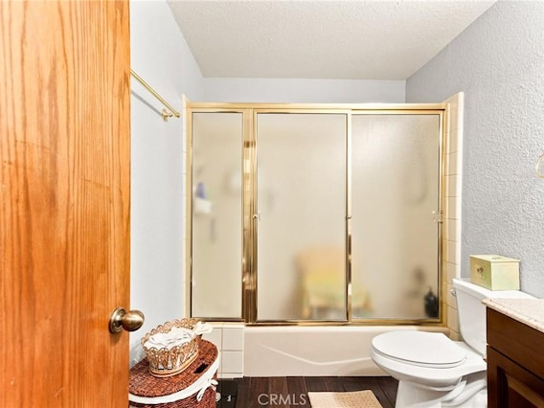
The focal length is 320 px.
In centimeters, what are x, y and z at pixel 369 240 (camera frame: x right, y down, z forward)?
(71, 27, 231)

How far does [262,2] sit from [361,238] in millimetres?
1636

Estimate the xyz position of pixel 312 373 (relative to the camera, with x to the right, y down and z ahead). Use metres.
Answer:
(0.29, 1.18, 2.21)

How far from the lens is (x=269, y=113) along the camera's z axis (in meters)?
2.30

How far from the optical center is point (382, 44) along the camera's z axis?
222 cm

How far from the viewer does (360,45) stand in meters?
2.22

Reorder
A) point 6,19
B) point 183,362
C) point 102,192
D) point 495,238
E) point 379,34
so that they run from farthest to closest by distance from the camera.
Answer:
point 379,34
point 495,238
point 183,362
point 102,192
point 6,19

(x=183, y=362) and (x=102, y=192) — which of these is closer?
(x=102, y=192)

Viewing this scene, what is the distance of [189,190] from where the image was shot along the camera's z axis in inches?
88.5

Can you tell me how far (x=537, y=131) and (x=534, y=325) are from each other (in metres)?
1.06

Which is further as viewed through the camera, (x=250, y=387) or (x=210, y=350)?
(x=250, y=387)

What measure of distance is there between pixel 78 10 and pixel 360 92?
8.87 ft

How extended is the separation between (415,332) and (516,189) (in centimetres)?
94

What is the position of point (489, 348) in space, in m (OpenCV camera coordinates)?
(0.72, 0.48, 1.04)

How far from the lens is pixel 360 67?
261 centimetres

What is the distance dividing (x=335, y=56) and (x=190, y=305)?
2126 millimetres

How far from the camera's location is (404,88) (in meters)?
2.91

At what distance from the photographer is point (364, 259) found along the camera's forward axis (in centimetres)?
230

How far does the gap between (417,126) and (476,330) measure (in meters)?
1.39

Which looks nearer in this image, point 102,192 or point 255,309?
point 102,192

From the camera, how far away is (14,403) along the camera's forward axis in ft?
1.41

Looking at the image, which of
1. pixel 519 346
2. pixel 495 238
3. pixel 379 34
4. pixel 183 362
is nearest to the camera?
pixel 519 346

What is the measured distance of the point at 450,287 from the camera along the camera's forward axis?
2.21 meters
